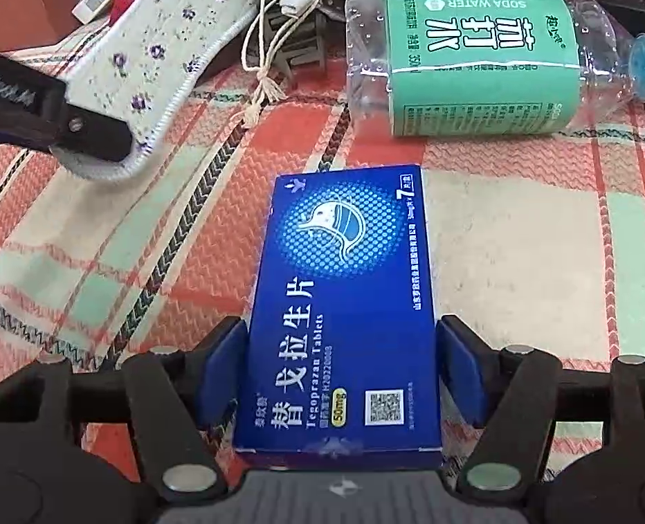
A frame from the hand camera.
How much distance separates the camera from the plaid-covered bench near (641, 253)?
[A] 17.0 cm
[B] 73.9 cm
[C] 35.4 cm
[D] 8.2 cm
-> A
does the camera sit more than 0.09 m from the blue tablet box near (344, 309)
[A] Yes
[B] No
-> A
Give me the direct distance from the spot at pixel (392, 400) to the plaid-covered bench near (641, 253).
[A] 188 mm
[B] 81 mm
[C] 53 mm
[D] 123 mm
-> D
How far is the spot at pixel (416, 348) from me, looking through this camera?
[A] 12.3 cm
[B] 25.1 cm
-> A
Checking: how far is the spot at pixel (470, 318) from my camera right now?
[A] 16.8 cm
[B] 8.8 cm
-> A
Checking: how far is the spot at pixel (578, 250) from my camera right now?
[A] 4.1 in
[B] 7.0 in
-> B
